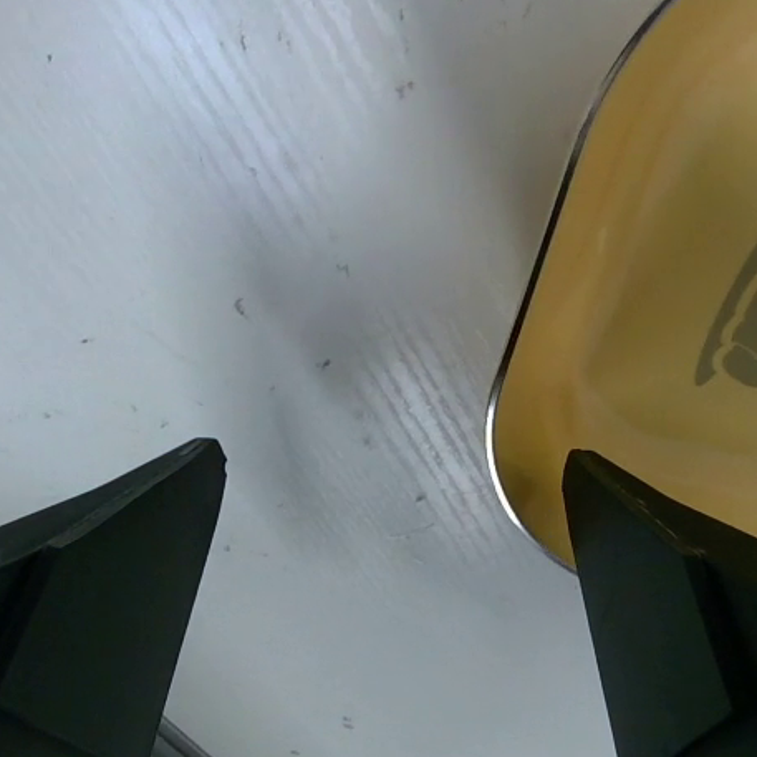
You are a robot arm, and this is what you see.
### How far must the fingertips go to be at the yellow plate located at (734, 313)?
8.6 centimeters away.

